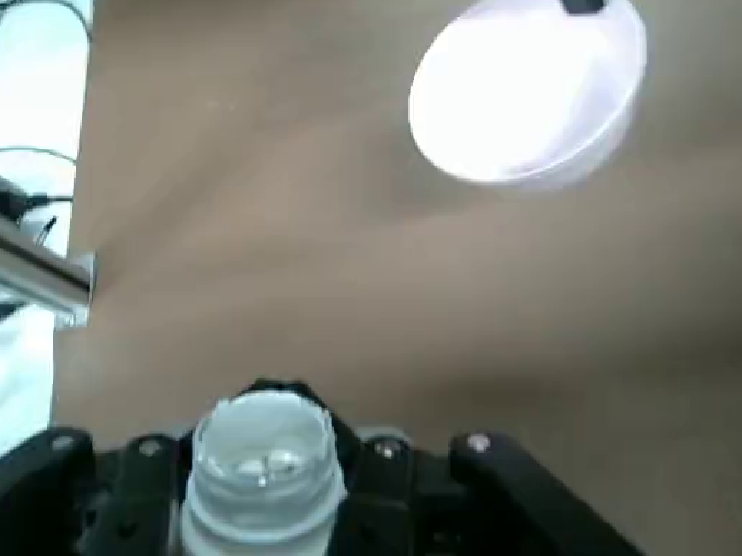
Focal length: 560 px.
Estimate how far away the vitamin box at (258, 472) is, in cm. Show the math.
True size ≈ 2.8 cm
Endpoints: (189, 472), (343, 472)
Size in the image = 343 − 189 = 154 px
Depth = focal length × true size / size in the image = 560 × 2.8 / 154 = 10.2 cm
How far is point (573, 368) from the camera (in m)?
0.406
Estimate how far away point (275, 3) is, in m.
0.666
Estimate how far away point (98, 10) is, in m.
0.765
